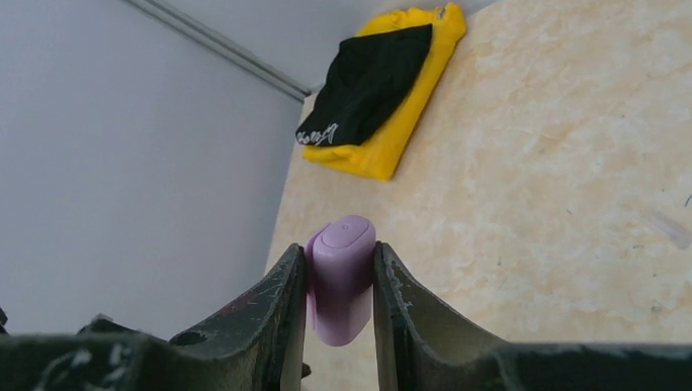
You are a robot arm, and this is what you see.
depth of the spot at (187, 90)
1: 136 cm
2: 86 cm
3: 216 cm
2
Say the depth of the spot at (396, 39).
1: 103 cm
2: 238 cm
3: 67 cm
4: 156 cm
3
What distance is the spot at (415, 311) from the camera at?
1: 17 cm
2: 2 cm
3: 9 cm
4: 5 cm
3
